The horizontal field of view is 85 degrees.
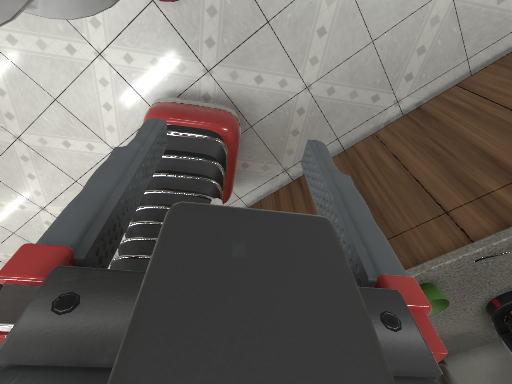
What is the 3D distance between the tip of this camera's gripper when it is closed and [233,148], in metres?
1.145

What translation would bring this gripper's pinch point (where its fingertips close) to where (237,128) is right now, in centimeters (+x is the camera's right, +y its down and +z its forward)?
(-7.5, -26.4, 112.6)

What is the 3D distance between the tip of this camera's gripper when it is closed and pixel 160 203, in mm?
996

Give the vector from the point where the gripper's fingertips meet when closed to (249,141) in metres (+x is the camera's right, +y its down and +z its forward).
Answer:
(-0.025, -0.247, 1.361)

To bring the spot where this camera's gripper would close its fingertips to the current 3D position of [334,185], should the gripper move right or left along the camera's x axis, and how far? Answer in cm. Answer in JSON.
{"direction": "right", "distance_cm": 4.7}

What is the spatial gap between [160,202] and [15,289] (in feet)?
3.536

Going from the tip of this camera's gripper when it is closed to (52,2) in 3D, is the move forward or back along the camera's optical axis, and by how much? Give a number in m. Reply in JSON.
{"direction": "forward", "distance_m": 0.295}

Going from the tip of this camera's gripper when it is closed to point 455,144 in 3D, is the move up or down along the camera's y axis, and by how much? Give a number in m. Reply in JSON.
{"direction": "up", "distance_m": 0.152}

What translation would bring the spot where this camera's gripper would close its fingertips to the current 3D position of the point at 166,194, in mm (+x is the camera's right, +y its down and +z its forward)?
(-342, 39, 935)

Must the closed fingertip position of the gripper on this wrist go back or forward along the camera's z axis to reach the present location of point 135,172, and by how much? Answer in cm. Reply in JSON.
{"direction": "back", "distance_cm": 5.5}

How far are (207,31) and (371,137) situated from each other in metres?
0.917

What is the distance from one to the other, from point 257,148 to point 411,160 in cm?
75.8

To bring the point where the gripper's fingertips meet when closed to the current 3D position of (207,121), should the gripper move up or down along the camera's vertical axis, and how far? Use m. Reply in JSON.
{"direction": "up", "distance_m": 0.280}

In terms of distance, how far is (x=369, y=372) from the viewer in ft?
0.102

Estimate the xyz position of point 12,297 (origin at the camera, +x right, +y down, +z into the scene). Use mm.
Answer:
(-53, 23, 61)

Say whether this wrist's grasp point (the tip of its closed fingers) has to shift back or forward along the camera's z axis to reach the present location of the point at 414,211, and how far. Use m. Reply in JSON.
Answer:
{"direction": "forward", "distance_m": 0.818}

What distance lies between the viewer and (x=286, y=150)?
1.568 meters

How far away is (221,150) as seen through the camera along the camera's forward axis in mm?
1237

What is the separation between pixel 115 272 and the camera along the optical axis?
0.061m

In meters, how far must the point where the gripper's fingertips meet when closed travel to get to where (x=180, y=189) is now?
1.022
